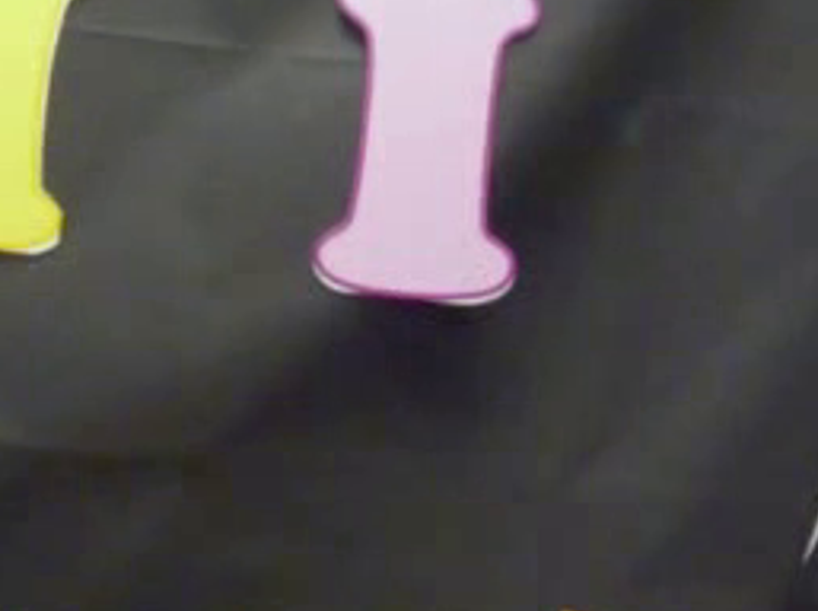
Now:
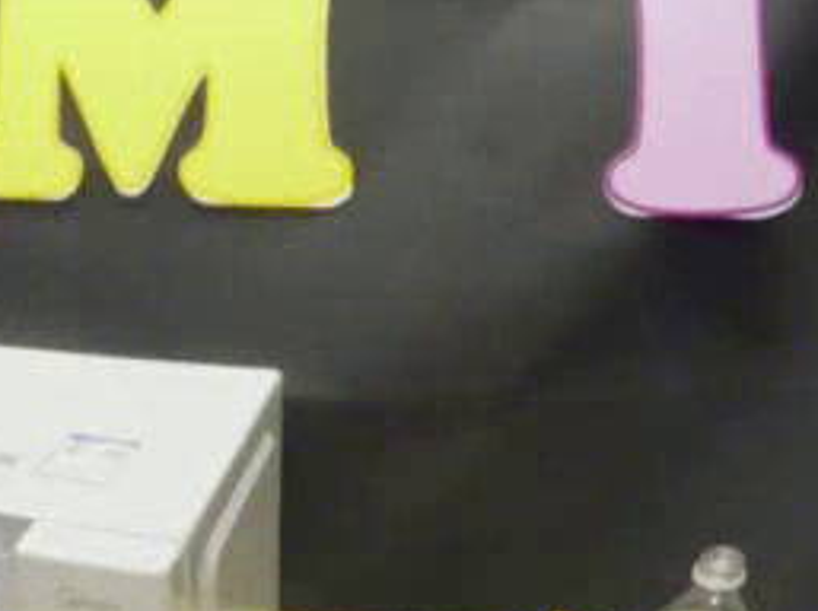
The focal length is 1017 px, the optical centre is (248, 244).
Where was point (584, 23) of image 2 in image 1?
[312, 91]
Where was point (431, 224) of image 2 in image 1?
[133, 281]
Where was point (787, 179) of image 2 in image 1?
[501, 268]
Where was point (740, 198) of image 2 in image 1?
[449, 284]
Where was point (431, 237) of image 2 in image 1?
[132, 294]
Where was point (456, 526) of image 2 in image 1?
[137, 586]
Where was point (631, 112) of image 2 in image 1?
[349, 187]
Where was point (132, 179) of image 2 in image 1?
out of view
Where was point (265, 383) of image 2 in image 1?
out of view
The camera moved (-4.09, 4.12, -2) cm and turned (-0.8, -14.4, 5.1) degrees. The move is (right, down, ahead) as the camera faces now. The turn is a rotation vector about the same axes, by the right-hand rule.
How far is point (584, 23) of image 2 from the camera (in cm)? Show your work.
Match in image 1: (312, 91)
Lens distortion: too large to triangulate
Estimated depth ≈ 78.3 cm
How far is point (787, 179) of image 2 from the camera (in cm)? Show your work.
Match in image 1: (501, 268)
Lens distortion: too large to triangulate
Estimated depth ≈ 75.4 cm
